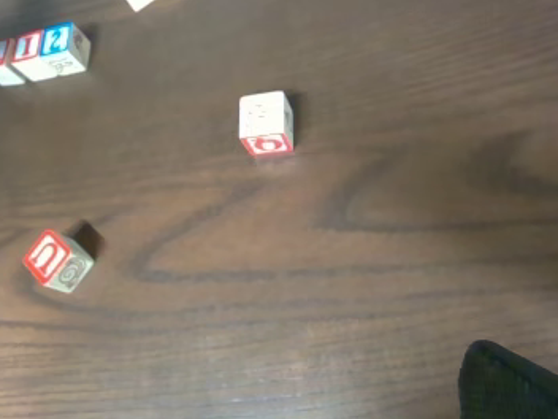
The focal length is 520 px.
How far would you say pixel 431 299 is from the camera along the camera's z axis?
0.30 metres

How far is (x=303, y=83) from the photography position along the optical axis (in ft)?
1.20

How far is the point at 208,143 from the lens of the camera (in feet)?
1.21

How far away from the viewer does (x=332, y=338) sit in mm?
308

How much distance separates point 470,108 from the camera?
333 millimetres

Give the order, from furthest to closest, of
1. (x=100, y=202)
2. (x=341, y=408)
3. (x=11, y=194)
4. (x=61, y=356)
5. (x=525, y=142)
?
1. (x=11, y=194)
2. (x=100, y=202)
3. (x=61, y=356)
4. (x=525, y=142)
5. (x=341, y=408)

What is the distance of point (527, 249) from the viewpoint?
0.984 feet

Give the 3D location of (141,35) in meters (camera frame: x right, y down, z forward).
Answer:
(-0.116, -0.147, 0.419)

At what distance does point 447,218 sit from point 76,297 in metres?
0.25

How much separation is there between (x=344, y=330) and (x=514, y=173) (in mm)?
132

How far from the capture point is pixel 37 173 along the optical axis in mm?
399

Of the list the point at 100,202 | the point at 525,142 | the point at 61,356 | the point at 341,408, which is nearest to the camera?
the point at 341,408

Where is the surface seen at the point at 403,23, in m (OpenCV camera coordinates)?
(0.083, -0.127, 0.362)

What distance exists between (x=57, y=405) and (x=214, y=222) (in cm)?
16.3

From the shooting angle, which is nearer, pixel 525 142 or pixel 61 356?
pixel 525 142

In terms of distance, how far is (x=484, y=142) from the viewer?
1.063ft

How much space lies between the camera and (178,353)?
32.5 centimetres

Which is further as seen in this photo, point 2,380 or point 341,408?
point 2,380

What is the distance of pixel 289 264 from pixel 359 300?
4.7cm

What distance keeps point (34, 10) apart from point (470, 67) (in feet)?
1.28

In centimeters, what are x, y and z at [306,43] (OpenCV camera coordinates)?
(1.9, -12.0, 37.5)

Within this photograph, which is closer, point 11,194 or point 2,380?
point 2,380

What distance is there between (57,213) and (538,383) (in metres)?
0.37
